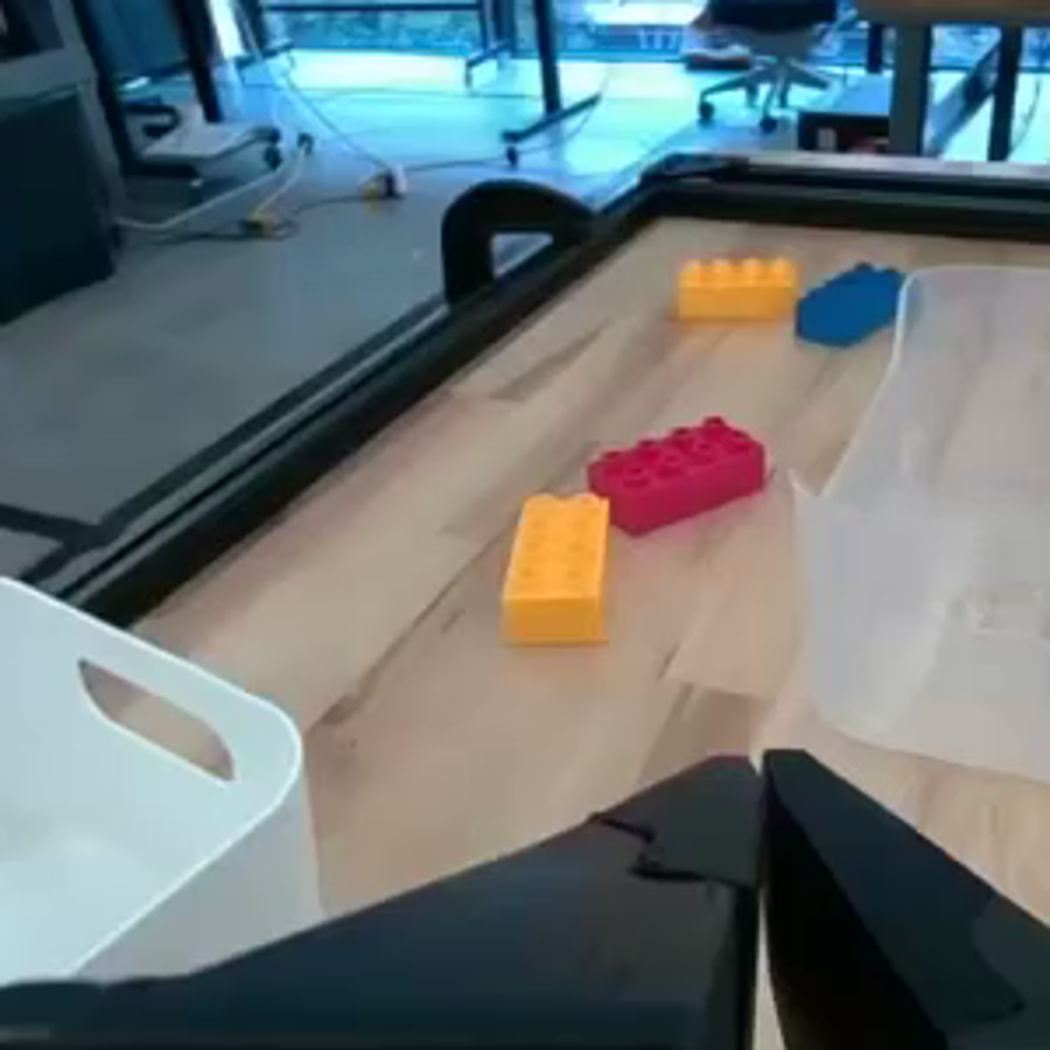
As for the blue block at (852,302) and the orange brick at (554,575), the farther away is the blue block.
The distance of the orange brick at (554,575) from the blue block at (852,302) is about 11 inches.
